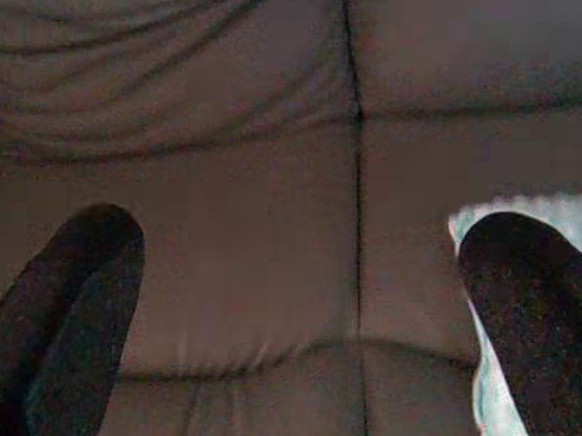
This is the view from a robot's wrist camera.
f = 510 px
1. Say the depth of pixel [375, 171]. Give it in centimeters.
around 55.5 cm
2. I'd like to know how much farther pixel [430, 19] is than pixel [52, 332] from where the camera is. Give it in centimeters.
around 46.8 cm
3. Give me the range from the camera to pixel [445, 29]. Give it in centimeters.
around 52.9 cm
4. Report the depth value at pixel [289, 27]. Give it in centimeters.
around 55.4 cm
